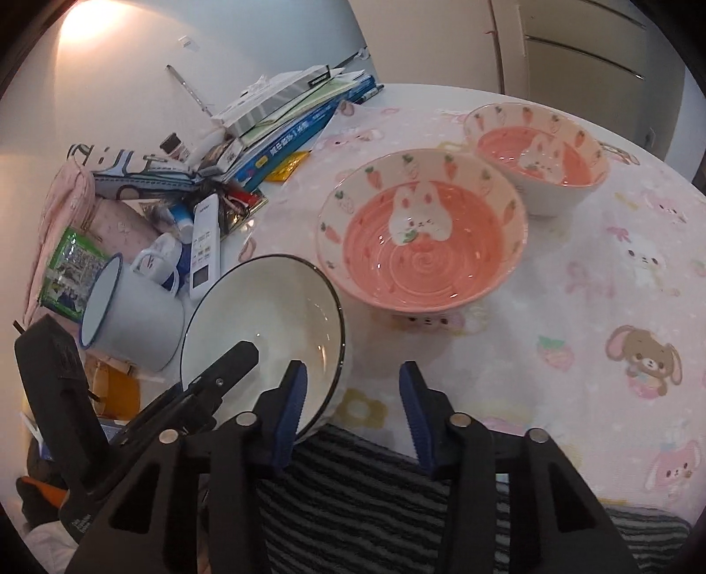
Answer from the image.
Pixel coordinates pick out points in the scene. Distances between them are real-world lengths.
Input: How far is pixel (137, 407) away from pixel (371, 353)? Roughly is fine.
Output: about 288 mm
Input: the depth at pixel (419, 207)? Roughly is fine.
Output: about 188 mm
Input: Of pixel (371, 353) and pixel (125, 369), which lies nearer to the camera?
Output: pixel (371, 353)
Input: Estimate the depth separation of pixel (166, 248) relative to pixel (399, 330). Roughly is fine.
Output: about 80 mm
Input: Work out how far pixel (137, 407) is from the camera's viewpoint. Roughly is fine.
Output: about 227 mm
